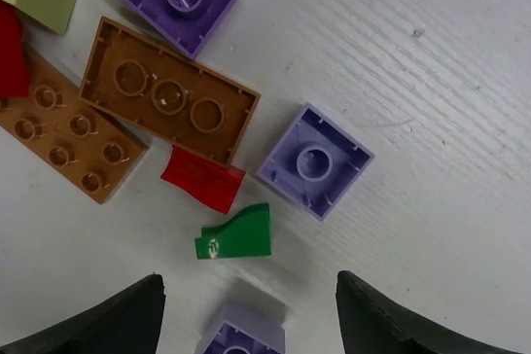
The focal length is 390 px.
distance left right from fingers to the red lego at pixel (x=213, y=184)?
0.015 m to the left

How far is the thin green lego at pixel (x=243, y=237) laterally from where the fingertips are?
0.003 m to the left

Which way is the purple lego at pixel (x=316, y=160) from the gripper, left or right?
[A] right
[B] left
[A]

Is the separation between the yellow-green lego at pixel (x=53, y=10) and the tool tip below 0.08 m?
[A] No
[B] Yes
[A]

